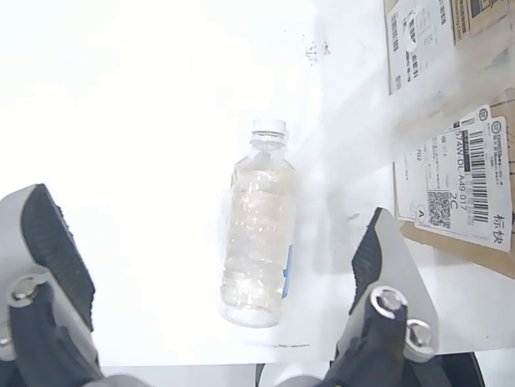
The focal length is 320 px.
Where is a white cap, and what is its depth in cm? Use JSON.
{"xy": [260, 126], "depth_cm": 31.5}
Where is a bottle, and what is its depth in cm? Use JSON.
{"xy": [262, 208], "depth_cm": 27.0}
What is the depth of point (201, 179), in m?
0.324
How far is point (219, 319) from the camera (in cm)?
33.1
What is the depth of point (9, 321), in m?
0.074
